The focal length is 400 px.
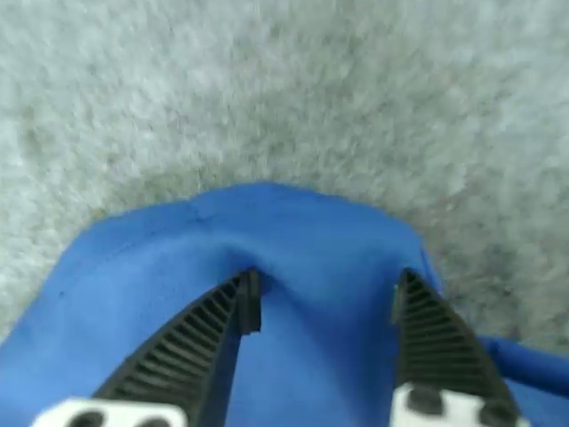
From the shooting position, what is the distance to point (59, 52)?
0.173 metres

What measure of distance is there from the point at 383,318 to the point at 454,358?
0.179 feet

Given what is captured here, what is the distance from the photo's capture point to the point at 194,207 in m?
0.158

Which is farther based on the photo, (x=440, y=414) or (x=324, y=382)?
(x=324, y=382)

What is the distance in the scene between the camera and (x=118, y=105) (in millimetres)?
175

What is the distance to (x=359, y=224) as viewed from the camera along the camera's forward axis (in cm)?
14.5

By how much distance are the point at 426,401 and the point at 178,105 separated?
0.146 meters

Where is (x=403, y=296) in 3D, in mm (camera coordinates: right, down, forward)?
(36, 25, 116)

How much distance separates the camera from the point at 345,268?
139 millimetres

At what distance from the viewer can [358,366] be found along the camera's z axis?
5.68 inches

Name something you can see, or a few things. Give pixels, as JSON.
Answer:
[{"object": "grey felt tabletop", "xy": [373, 99]}]

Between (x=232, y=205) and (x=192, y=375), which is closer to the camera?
(x=192, y=375)

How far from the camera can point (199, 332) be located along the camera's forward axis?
10.4 centimetres

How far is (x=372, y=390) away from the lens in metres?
0.146

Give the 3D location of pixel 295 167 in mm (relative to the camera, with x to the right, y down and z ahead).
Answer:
(8, -18, 176)

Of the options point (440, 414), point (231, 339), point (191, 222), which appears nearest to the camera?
point (440, 414)

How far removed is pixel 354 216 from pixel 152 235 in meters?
0.075

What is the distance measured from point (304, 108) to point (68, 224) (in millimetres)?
119
